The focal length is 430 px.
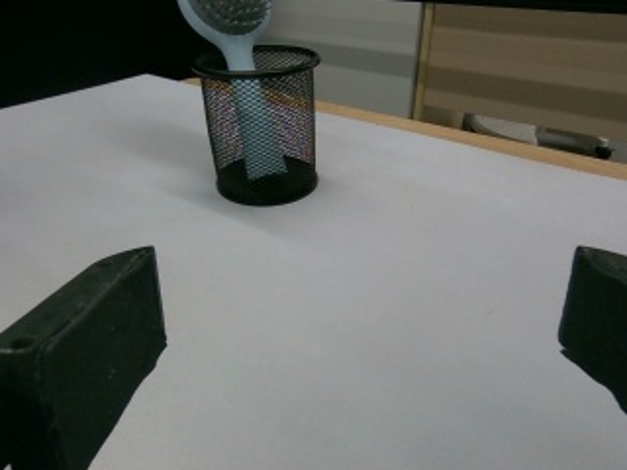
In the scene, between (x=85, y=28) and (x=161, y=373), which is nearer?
(x=161, y=373)

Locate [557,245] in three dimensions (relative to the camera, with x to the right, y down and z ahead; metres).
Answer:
(0.159, 0.007, 0.274)

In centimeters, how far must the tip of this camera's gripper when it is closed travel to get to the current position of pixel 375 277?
14.2

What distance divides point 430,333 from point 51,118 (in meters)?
0.491

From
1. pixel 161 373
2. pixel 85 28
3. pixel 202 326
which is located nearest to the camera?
pixel 161 373

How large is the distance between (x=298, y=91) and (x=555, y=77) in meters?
1.239

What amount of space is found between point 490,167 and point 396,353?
23.9cm

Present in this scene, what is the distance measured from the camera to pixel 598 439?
0.540ft

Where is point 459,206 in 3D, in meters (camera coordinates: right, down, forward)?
(0.110, -0.021, 0.317)

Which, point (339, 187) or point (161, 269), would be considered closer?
point (161, 269)

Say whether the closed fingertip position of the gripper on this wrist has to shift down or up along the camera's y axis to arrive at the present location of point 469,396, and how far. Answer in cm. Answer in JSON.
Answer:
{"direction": "down", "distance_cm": 6.3}

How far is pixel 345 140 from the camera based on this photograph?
1.413 ft

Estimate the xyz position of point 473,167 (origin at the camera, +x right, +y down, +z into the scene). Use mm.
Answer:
(142, -60, 375)

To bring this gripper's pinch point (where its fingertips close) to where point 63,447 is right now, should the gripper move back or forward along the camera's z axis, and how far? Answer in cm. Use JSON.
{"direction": "back", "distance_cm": 5.1}

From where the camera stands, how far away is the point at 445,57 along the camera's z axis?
138.3 centimetres

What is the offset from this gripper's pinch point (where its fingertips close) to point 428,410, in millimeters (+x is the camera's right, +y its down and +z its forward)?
(37, 67, 65)

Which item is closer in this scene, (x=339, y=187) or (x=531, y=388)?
(x=531, y=388)

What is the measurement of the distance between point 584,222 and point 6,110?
619mm

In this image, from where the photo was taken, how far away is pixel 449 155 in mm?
397

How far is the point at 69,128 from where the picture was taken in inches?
18.26

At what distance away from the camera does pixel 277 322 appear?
221mm

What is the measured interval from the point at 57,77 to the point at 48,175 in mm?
799

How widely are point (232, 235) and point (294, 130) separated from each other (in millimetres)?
86

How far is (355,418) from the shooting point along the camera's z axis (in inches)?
6.88

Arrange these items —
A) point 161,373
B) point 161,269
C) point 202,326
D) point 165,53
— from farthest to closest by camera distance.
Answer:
1. point 165,53
2. point 161,269
3. point 202,326
4. point 161,373

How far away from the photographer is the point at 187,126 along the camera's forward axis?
0.467m

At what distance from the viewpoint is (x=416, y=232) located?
0.289m
